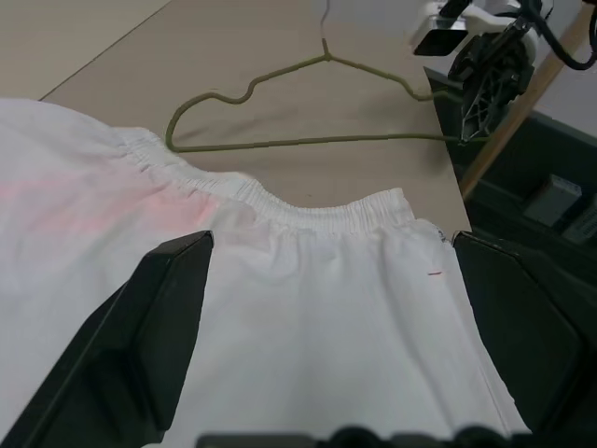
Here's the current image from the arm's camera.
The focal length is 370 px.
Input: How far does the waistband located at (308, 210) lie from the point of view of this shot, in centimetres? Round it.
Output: 26 cm
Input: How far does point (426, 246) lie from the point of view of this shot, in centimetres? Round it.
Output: 25 cm
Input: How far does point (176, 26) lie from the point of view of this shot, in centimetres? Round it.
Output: 46 cm
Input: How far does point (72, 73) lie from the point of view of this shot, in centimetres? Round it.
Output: 34 cm
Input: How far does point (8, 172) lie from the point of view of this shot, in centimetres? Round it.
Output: 23 cm
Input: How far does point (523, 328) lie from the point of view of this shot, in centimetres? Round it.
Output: 7 cm
